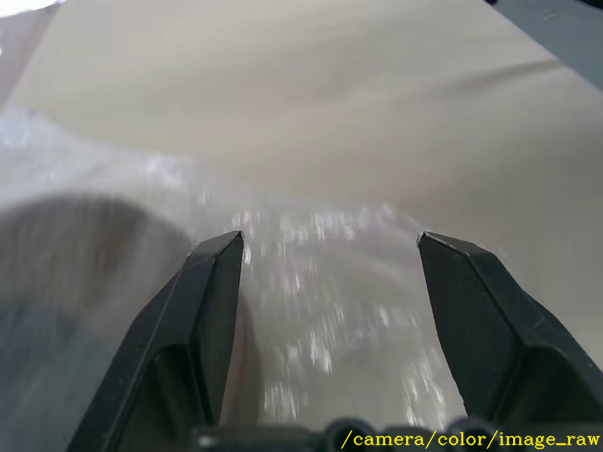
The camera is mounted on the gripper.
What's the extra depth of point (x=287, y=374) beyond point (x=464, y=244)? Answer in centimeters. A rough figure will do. 4 centimetres.
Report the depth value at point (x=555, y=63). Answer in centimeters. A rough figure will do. 21 centimetres.
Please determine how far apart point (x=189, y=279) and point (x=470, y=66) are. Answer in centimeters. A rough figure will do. 22 centimetres.
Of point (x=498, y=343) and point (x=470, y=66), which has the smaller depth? Point (x=498, y=343).
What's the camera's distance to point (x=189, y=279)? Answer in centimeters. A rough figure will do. 7 centimetres.
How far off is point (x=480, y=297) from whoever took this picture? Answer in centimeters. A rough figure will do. 7 centimetres.
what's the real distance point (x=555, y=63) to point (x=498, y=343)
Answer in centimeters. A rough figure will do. 21 centimetres.
